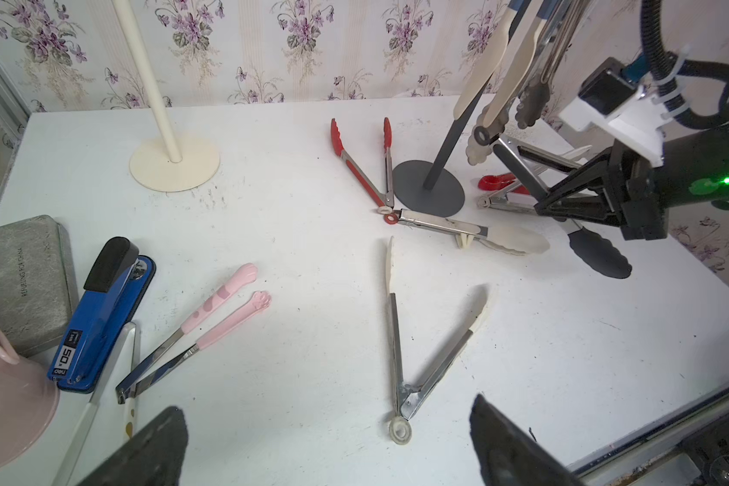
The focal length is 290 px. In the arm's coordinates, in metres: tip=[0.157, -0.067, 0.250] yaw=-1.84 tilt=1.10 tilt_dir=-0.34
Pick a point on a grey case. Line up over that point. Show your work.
Grey case: at (30, 294)
Spot straight below the gripper: (299, 461)
Error right in the picture: about -0.295 m
Error up in the picture: about 0.137 m
Picture right, in the arm's axes = (cos(yaw), sin(yaw)) = (cos(-1.84), sin(-1.84)) = (-0.266, -0.964)
Picture up, in the arm's axes = (-sin(yaw), cos(yaw)) = (0.964, -0.266)
Move = error right * picture right + error up * picture up = -0.295 * (-0.266, -0.964) + 0.137 * (0.964, -0.266) = (0.211, 0.248) m
Goal = tip + move = (0.157, -0.067) + (0.211, 0.248) = (0.368, 0.181) m
Length of the move = sqrt(0.211^2 + 0.248^2) = 0.326 m
Lined up before the move (within 0.02 m)? 0.326 >= 0.02, so no
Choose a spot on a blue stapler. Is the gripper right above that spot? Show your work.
Blue stapler: at (123, 270)
Spot straight below the gripper: (299, 461)
Error right in the picture: about -0.210 m
Error up in the picture: about 0.166 m
Picture right, in the arm's axes = (cos(yaw), sin(yaw)) = (cos(-1.84), sin(-1.84)) = (-0.266, -0.964)
Picture up, in the arm's axes = (-sin(yaw), cos(yaw)) = (0.964, -0.266)
Move = error right * picture right + error up * picture up = -0.210 * (-0.266, -0.964) + 0.166 * (0.964, -0.266) = (0.216, 0.158) m
Goal = tip + move = (0.157, -0.067) + (0.216, 0.158) = (0.373, 0.091) m
Length of the move = sqrt(0.216^2 + 0.158^2) = 0.268 m
Lined up (within 0.02 m)? 0.268 >= 0.02, so no
